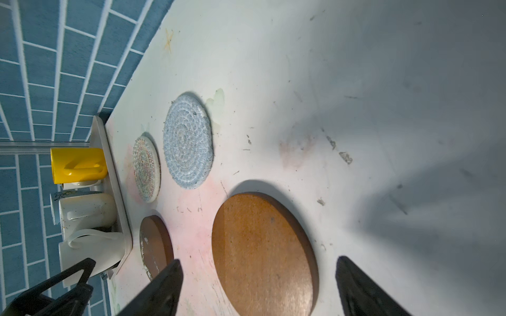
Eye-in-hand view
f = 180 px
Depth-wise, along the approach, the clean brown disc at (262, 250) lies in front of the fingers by 40 millimetres.
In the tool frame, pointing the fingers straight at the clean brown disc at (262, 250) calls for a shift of 6 millimetres to the right and 37 millimetres down.
